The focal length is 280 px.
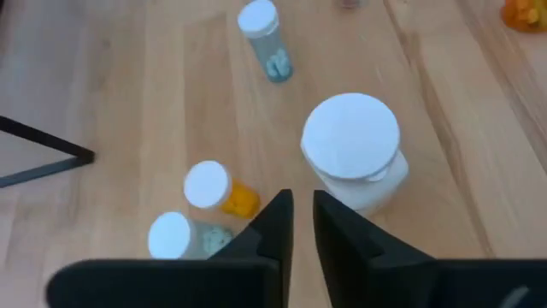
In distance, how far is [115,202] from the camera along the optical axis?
0.772 ft

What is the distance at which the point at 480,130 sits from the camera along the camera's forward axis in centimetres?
17.6

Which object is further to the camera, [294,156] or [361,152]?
[294,156]

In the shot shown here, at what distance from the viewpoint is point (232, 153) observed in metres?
0.22

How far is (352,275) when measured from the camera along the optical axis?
0.209ft

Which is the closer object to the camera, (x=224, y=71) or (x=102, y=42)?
(x=224, y=71)

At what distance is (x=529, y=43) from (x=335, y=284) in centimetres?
22.0

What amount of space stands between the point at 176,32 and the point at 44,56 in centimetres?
18.8

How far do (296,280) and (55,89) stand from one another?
33.1 centimetres

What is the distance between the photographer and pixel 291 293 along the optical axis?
0.17m

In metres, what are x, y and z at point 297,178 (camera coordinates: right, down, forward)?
(0.016, 0.015, 0.199)

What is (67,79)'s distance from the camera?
0.31 metres

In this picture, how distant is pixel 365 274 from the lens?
57 millimetres

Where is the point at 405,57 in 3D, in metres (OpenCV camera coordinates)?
(0.098, -0.075, 0.206)

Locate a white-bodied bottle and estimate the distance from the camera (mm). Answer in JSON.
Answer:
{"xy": [352, 149], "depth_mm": 111}

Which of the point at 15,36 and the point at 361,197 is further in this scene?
the point at 15,36

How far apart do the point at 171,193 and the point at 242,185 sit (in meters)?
0.08

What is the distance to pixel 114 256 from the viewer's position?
0.717 feet
